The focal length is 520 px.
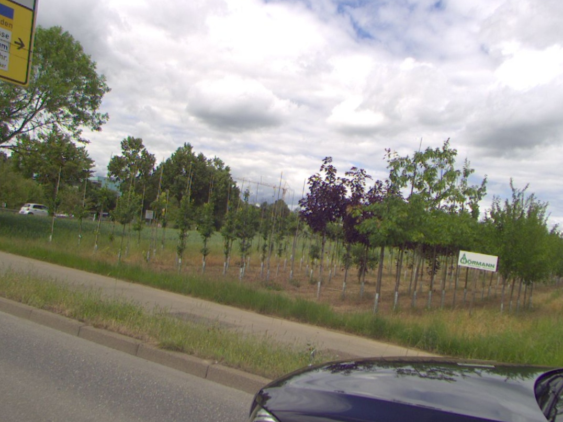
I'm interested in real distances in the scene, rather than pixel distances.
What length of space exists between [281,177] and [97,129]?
650 inches

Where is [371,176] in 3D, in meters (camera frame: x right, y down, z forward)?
(3.44, -1.25, 19.70)

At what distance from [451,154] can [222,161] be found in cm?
6073

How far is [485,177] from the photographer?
2510cm

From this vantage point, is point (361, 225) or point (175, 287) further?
point (361, 225)

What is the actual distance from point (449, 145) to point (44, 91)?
19205mm

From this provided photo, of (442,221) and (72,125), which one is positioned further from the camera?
(72,125)

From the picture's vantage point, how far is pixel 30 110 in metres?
26.7

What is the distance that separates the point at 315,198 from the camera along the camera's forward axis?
1712 cm

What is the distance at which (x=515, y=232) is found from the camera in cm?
2016

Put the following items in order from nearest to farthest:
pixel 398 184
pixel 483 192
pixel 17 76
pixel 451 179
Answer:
pixel 17 76
pixel 398 184
pixel 451 179
pixel 483 192

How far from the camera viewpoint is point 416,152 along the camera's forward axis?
55.2 ft

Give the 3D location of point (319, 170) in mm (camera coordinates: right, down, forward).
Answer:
(1351, -1340, 18212)

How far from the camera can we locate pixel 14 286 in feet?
25.3

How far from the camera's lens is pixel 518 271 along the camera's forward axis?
20113mm

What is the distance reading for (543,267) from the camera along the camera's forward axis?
22383 mm

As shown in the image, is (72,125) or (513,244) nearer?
(513,244)

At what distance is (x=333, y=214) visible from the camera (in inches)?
722

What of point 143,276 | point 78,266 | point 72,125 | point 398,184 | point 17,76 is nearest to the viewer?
point 17,76

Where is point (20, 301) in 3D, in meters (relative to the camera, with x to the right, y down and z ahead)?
(-3.66, 1.24, 7.23)

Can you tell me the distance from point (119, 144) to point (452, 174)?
158ft

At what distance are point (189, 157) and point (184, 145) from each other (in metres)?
2.56

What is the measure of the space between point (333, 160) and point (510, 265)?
26.5 ft
